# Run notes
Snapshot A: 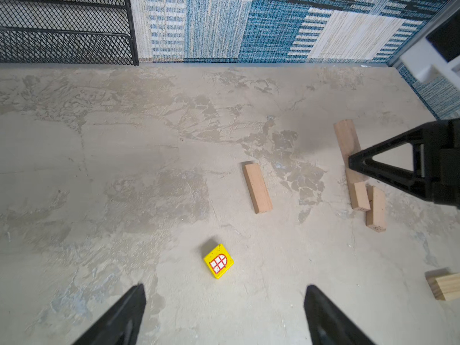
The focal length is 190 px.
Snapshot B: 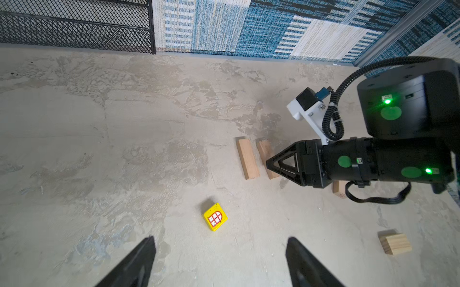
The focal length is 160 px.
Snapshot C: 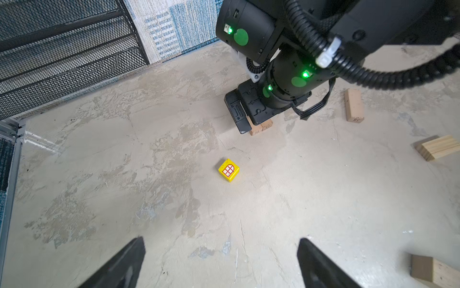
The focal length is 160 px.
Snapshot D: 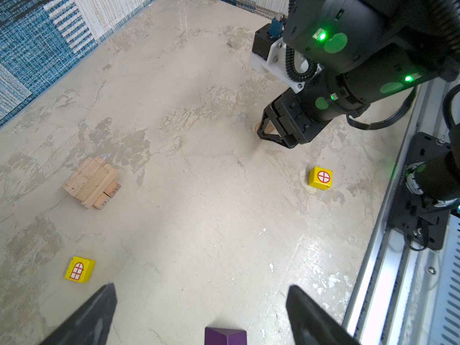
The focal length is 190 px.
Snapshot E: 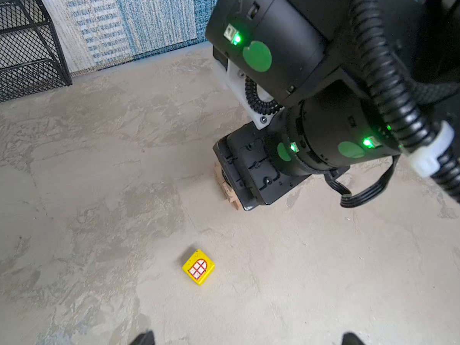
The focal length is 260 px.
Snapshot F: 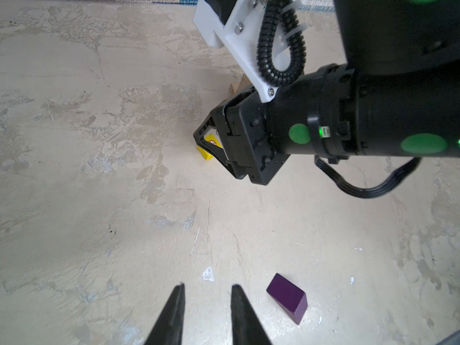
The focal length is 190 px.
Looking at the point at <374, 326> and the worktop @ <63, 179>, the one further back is the point at <374, 326>.
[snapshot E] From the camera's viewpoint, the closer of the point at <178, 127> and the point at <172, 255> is the point at <172, 255>.
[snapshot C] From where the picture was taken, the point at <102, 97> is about 17.1 in away.
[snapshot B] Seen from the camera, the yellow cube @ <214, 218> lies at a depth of 9.9 in.
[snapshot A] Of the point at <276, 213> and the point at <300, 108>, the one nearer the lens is the point at <276, 213>.
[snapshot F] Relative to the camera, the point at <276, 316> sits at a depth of 10.9 in.
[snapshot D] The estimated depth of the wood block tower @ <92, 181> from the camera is 11.2 in.
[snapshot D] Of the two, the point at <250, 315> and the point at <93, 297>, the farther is the point at <250, 315>.
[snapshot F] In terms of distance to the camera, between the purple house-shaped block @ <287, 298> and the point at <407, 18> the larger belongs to the purple house-shaped block @ <287, 298>.
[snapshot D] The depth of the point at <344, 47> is 6.6 in.
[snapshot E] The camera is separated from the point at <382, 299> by 12.7 in.
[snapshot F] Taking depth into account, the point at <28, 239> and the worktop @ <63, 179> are 3.0 in apart.
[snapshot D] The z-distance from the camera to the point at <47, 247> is 11.2 in.
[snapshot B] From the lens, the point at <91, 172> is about 9.9 in away.
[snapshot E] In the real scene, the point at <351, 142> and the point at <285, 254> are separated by 9.4 in, point to point.
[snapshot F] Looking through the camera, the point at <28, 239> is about 8.5 in away.
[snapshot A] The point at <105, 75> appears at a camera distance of 13.5 in.
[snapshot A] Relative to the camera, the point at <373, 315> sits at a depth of 11.4 in.
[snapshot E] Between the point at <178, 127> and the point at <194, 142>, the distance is 1.5 in.
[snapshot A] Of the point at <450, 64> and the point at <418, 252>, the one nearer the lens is the point at <450, 64>.
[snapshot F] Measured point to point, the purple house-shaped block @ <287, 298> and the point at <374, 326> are 5.9 in apart.
